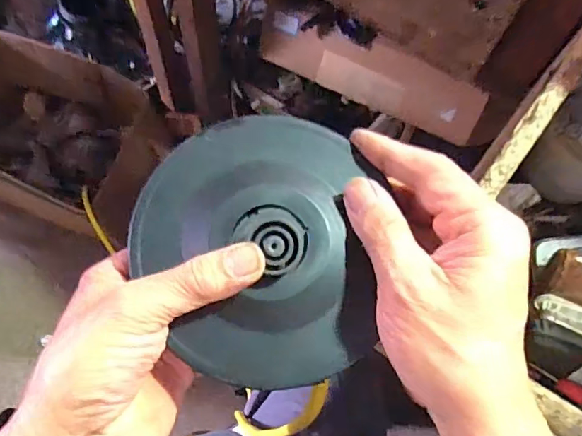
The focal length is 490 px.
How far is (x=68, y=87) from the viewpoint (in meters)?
0.934

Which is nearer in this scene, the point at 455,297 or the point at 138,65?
the point at 455,297

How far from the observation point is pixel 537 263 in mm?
383

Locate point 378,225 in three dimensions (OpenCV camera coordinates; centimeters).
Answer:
(4.1, 0.4, 23.8)

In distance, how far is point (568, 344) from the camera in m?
0.313

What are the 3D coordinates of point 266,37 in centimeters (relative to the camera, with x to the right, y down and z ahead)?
(-4.1, -27.6, 77.7)

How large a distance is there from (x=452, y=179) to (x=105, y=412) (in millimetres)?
189

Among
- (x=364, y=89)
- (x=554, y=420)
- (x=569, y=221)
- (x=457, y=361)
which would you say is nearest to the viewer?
(x=457, y=361)

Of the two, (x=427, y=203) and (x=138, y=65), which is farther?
(x=138, y=65)

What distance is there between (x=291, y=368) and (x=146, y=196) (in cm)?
11.4

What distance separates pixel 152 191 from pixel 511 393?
195mm

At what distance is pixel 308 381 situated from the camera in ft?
0.759

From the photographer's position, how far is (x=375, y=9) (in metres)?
0.460

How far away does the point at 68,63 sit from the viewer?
2.990 feet

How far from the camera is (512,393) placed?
0.218 metres

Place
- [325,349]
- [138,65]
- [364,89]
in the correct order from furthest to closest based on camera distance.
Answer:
[138,65]
[364,89]
[325,349]

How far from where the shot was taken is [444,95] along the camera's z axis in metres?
0.668

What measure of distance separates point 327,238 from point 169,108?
0.888 m

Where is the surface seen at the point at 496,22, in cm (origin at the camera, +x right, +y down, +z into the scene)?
(15.9, -15.1, 40.5)

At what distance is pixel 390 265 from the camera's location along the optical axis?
225mm

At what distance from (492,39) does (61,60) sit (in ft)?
2.559

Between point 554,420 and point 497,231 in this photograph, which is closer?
point 497,231

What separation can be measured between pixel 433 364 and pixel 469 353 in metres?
0.016
